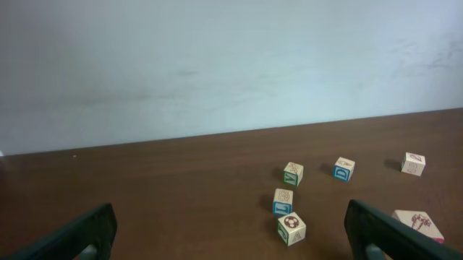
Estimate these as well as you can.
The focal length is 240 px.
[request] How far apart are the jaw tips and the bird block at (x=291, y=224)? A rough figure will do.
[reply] Around 28 centimeters to the bird block at (x=291, y=224).
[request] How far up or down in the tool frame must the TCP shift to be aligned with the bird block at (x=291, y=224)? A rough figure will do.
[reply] It's 20 centimeters down in the gripper's frame.
